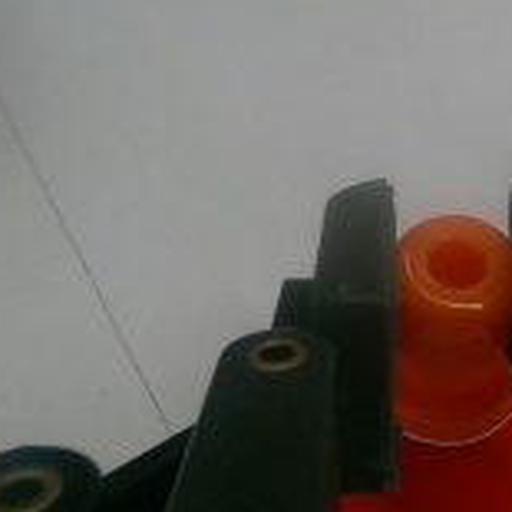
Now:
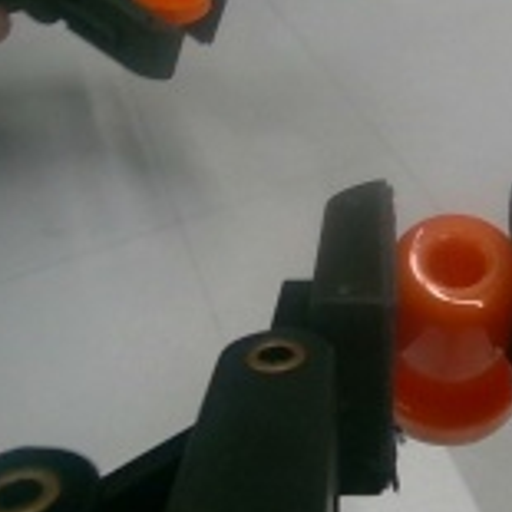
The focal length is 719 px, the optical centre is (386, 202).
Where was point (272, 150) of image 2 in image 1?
out of view
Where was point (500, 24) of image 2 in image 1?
out of view
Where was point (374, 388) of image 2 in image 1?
on the gripper
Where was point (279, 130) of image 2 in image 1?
out of view
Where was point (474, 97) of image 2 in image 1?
[159, 42]
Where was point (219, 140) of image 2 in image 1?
out of view
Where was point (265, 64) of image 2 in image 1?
out of view
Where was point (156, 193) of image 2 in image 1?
out of view
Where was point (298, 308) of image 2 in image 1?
on the gripper
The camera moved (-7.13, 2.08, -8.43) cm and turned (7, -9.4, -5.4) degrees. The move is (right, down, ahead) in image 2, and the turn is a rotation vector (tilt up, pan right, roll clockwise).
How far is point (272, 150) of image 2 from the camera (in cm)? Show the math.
Match in image 1: out of view, so can't triangulate
Depth by eye: about 31.4 cm
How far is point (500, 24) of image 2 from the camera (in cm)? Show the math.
Match in image 1: out of view, so can't triangulate
Depth by eye: about 38.4 cm
